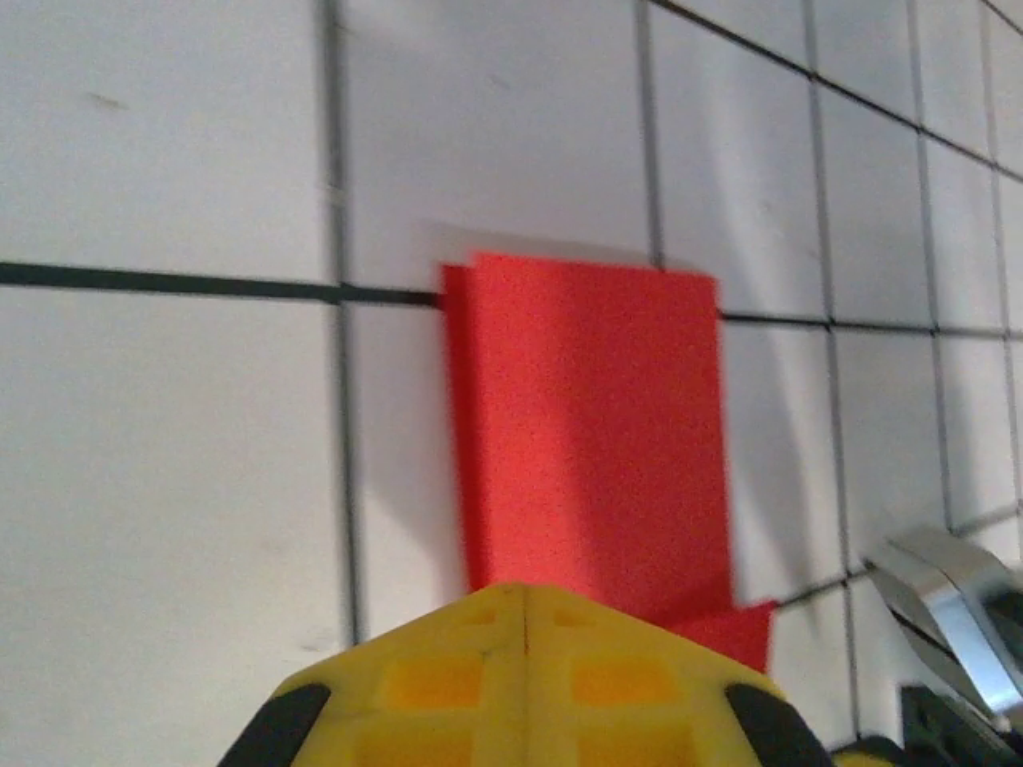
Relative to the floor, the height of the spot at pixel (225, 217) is 0.0 cm.
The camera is 12.7 cm above the floor.
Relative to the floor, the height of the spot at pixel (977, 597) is 6.1 cm.
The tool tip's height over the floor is 5.0 cm.
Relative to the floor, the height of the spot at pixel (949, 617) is 5.5 cm.
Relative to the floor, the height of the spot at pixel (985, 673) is 6.1 cm.
